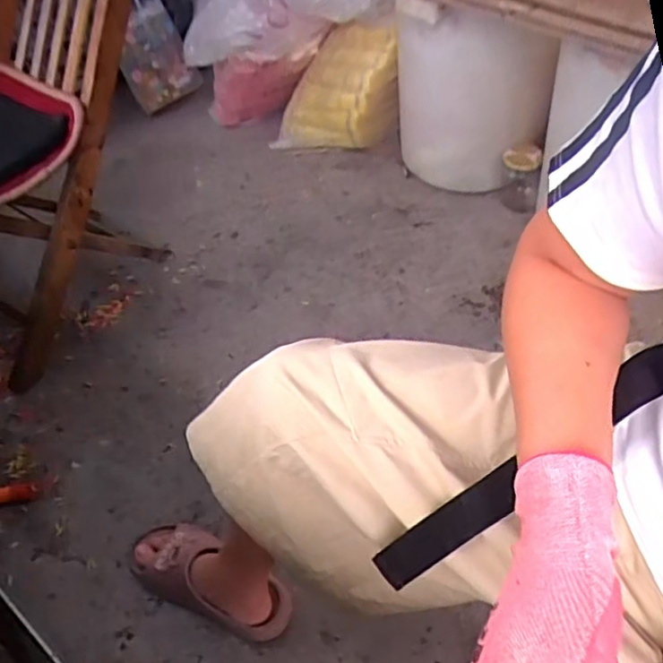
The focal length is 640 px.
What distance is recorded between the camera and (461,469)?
0.515 metres

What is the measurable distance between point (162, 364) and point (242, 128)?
687 mm

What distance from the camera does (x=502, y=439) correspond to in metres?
0.520

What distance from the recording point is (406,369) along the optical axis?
1.846ft

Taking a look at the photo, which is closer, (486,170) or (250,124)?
(486,170)

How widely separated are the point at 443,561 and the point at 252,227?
1013 millimetres

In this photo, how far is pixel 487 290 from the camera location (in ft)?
4.042

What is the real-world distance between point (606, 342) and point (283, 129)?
1.269m

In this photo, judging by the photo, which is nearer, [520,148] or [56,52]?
[520,148]

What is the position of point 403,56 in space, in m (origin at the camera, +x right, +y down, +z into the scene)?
(0.139, -0.530, 1.236)

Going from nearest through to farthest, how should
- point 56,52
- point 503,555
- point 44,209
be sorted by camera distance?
point 503,555 → point 44,209 → point 56,52

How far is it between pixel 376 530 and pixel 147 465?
60.3 centimetres

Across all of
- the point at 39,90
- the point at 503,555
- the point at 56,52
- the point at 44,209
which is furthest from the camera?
the point at 56,52

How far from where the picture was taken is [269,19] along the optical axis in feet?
4.499

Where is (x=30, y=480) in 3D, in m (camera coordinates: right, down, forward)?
(-0.488, 0.242, 1.039)

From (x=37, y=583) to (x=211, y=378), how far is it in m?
0.416

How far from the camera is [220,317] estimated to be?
4.006 feet

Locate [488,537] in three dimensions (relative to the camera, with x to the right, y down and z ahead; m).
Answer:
(0.117, 0.154, 0.478)

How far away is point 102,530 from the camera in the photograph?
38.19 inches

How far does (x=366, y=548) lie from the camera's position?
0.649 m

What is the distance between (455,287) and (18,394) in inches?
32.88

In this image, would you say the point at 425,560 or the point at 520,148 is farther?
the point at 520,148

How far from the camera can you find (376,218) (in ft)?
4.516
